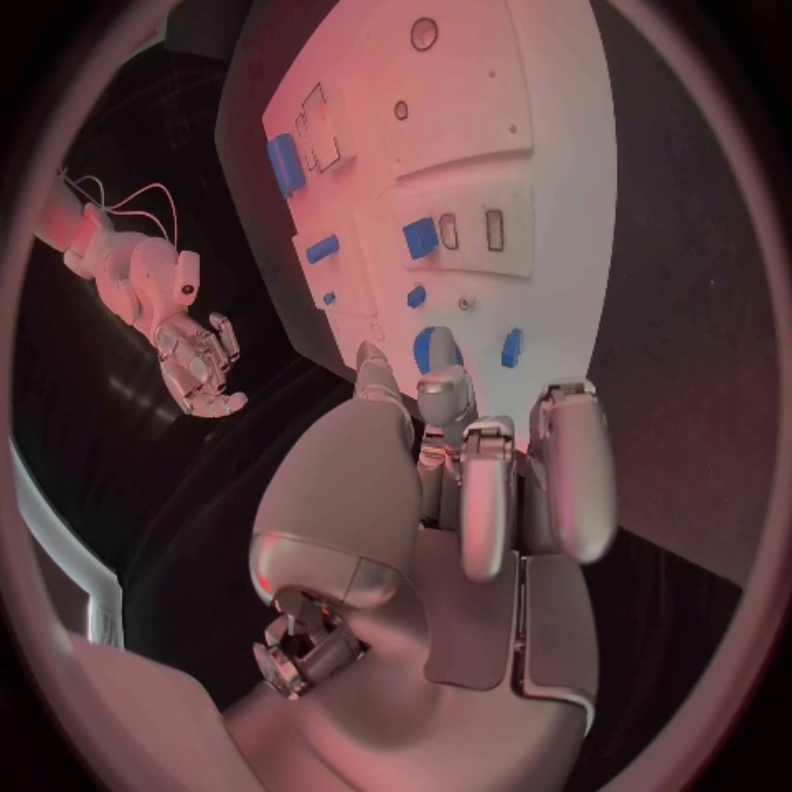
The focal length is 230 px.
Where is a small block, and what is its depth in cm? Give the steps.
Pixel: (421, 238)
Opposite edges: (416, 222), (427, 254)
Size in the image = √((427 − 416)² + (254 − 222)²) = 34 px
True size ≈ 2.1 cm
Distance = focal length × true size / size in the image = 230 × 2.1 / 34 = 14.2 cm
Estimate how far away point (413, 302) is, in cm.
20.5
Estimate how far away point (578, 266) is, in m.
0.107
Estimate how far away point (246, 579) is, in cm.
44.9
